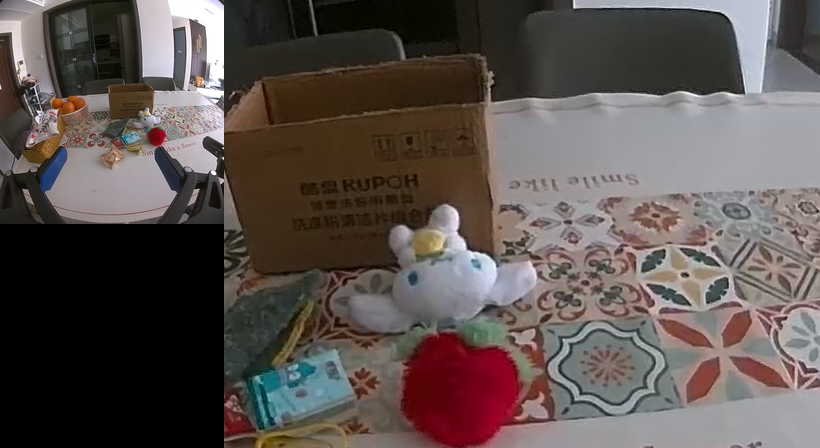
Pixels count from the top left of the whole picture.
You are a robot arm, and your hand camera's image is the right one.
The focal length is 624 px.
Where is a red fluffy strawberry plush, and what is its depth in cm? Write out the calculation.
Position in the image: (458, 384)
Endpoints: (403, 374), (516, 413)
Span in pixels = √((516 - 403)² + (413 - 374)²) = 120 px
Real span ≈ 7.8 cm
Distance from the camera = focal length × real span / span in pixels = 624 × 7.8 / 120 = 40.6 cm
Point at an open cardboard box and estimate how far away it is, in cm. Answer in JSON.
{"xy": [366, 177], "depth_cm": 50.9}
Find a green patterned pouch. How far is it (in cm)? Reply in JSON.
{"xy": [246, 332], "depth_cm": 47.3}
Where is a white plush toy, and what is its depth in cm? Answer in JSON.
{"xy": [443, 274], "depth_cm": 47.5}
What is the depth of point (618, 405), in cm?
41.9
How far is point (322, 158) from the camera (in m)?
0.50
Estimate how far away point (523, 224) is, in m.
0.61
